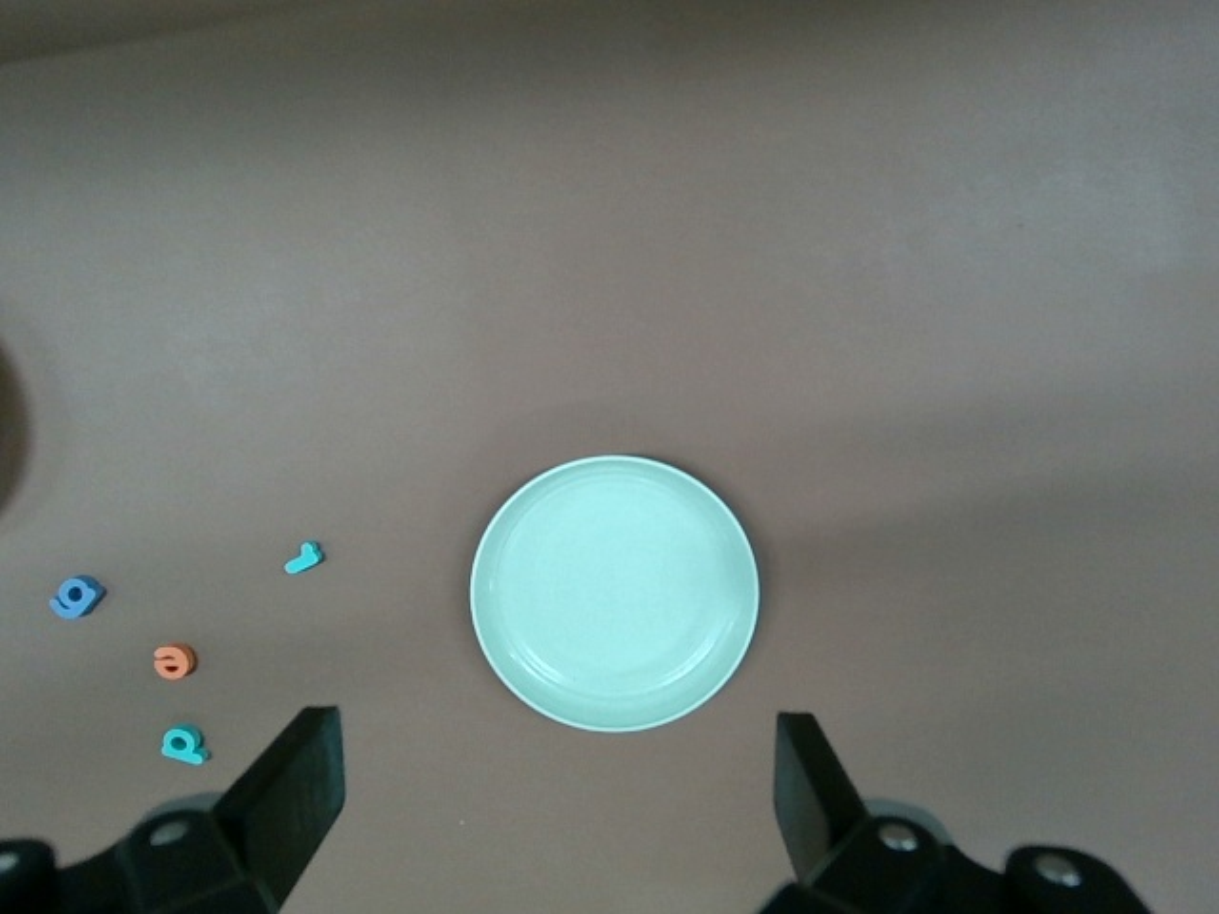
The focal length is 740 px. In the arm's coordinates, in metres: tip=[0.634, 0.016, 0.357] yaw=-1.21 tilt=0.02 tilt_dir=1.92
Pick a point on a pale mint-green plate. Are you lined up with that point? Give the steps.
Pale mint-green plate: at (616, 570)
Where the gripper would land: (606, 487)
Offset right in the image ≈ 0.005 m
Offset up in the image ≈ -0.060 m
Image right, in the arm's axes = (cos(yaw), sin(yaw)) = (cos(-1.21), sin(-1.21)) = (0.353, -0.936)
Image up, in the arm's axes = (-sin(yaw), cos(yaw)) = (0.936, 0.353)
Move = offset right * image right + offset up * image up = 0.005 * (0.353, -0.936) + (-0.060) * (0.936, 0.353) = (-0.054, -0.026) m
Target = tip + move = (0.634, 0.016) + (-0.054, -0.026) = (0.580, -0.010) m
Distance to move = sqrt((-0.054)^2 + (-0.026)^2) = 0.060 m
Lined up (within 0.02 m)? 0.060 >= 0.02, so no
